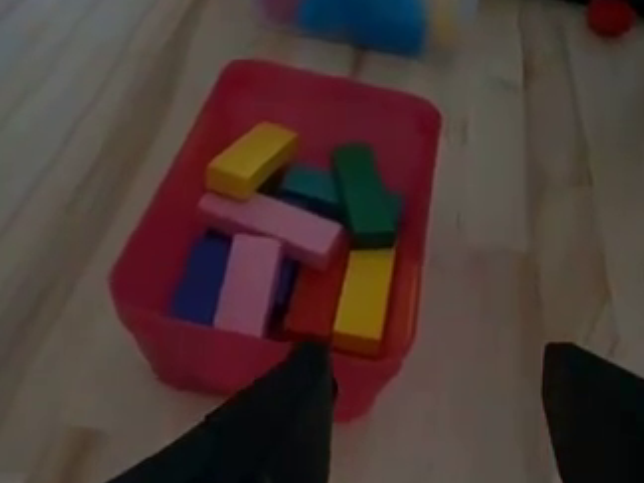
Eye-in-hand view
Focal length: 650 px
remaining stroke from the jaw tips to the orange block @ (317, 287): 21.7 centimeters
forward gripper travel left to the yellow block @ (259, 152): 26.3 centimeters
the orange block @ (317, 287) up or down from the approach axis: down
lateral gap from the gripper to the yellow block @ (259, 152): 8.2 centimeters left
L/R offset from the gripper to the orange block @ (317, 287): 4.7 centimeters left
